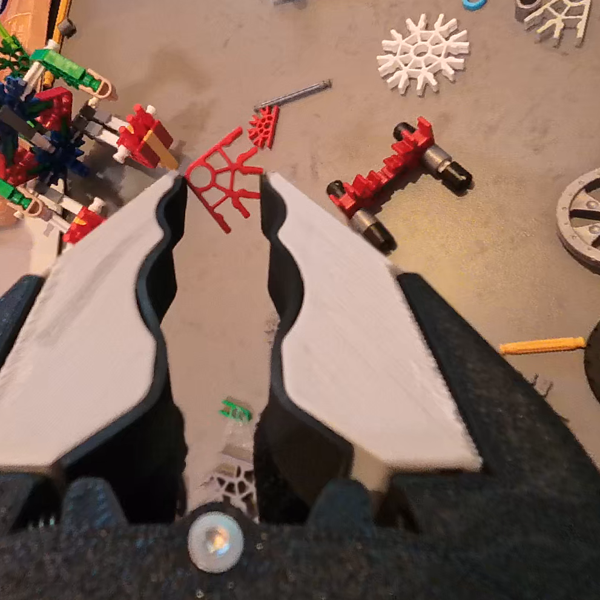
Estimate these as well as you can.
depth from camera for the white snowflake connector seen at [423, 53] 21.9cm
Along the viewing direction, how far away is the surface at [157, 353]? 7.7cm
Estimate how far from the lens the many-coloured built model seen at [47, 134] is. 24.1cm
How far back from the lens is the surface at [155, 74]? 27.1cm
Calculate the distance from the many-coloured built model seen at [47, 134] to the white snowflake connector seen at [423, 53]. 19.8cm
